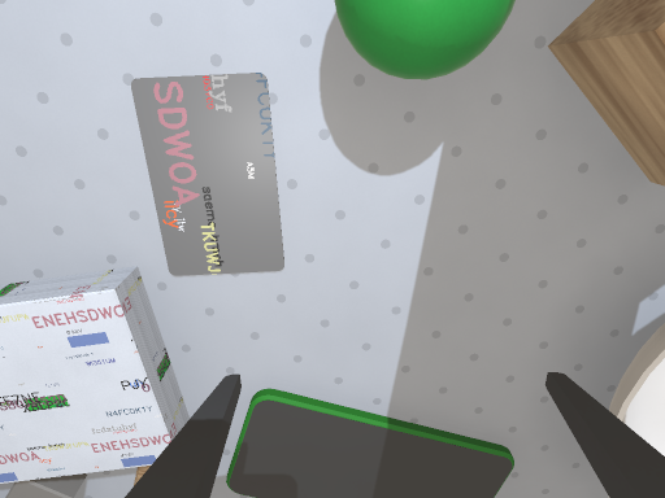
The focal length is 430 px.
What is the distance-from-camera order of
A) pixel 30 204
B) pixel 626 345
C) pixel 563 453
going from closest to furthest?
1. pixel 30 204
2. pixel 626 345
3. pixel 563 453

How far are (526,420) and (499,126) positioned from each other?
0.163m

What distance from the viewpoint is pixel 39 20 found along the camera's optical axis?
160 millimetres

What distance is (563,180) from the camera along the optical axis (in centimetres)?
18.7

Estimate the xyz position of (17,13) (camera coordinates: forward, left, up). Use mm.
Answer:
(159, 118, 88)

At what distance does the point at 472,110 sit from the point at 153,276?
16.0 centimetres

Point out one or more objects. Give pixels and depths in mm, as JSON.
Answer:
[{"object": "box", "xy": [83, 378], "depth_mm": 190}, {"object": "phone", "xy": [356, 454], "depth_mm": 233}, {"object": "card", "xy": [212, 171], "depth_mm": 181}]

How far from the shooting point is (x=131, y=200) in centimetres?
18.6

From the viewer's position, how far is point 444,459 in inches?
9.27

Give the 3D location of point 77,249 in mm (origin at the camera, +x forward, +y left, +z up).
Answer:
(194, 116, 0)

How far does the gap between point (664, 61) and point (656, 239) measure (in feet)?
0.357

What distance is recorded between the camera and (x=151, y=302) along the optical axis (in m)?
0.205

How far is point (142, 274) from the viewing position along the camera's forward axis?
199 millimetres

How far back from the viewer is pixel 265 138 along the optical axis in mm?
177

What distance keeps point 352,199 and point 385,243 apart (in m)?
0.026

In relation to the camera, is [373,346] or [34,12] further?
[373,346]

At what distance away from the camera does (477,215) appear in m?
0.192

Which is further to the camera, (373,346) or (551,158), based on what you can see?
(373,346)
